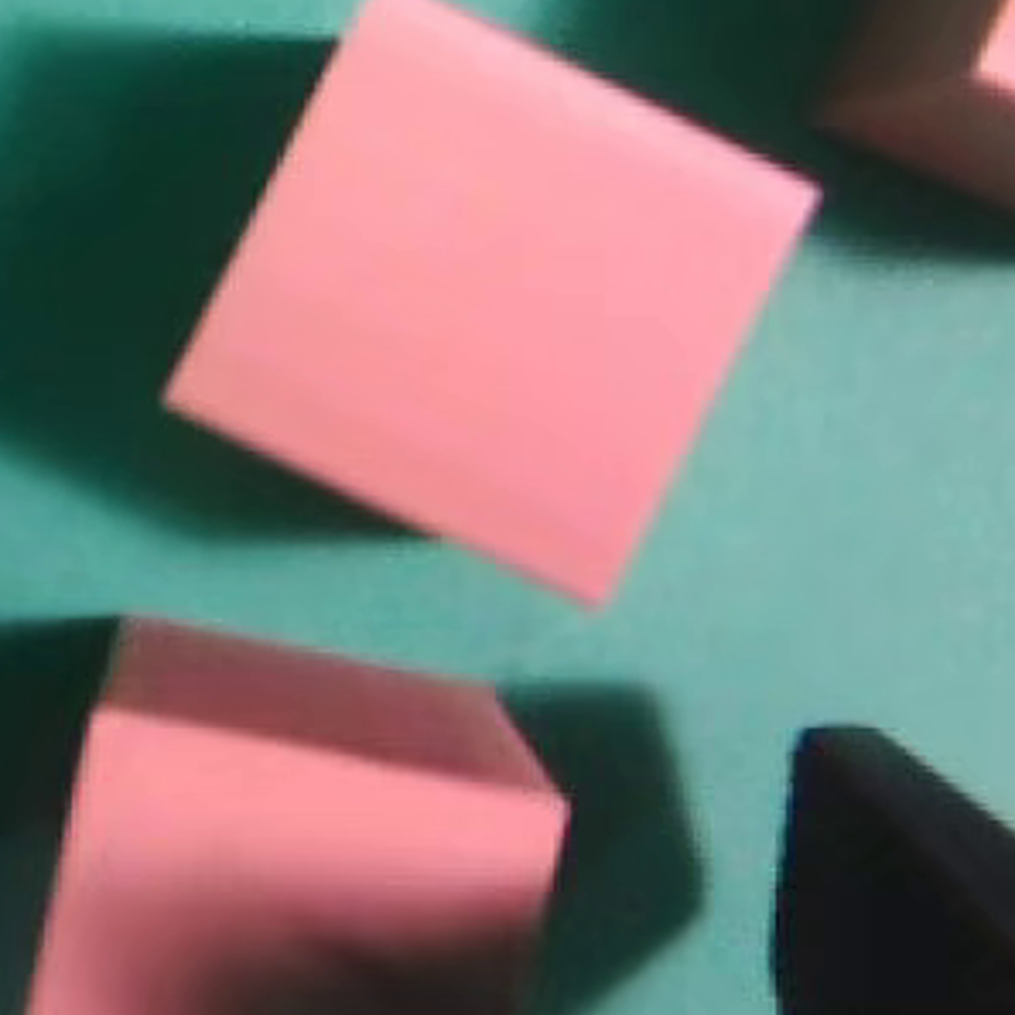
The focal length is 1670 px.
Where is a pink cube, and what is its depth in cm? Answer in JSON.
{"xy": [312, 845], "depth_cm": 10.4}
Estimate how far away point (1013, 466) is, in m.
0.136
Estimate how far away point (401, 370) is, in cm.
10.2
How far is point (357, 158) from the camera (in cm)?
10.2
